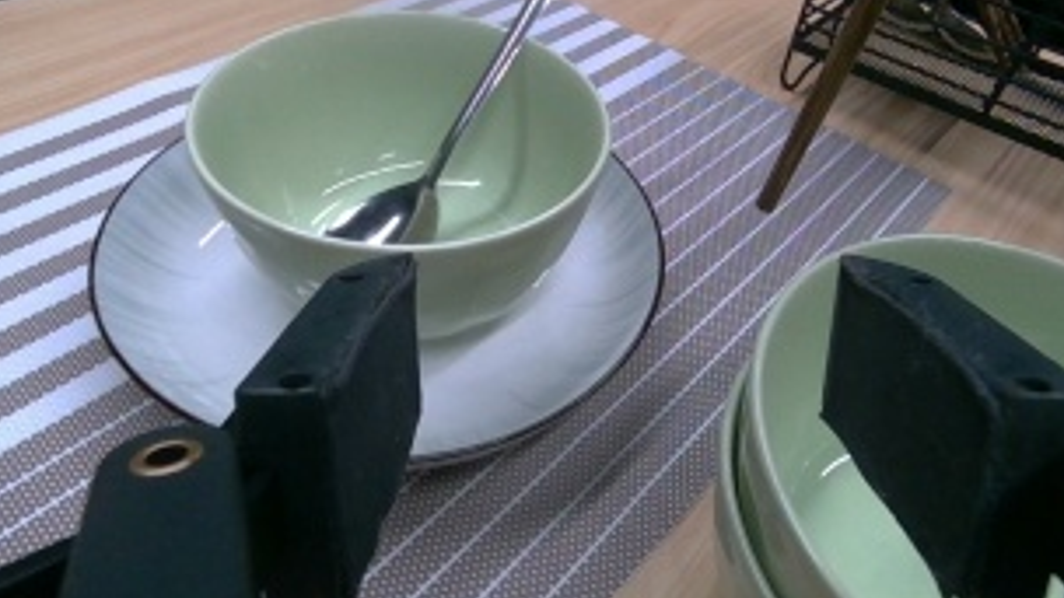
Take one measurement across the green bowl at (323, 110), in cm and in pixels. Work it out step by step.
Actual span: about 11.9 cm
Edges: (196, 91), (580, 222)
Span in pixels = sqrt((580 - 196)^2 + (222 - 91)^2) = 406 px
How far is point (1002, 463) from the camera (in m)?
0.07
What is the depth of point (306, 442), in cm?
7.0
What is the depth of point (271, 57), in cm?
24.5
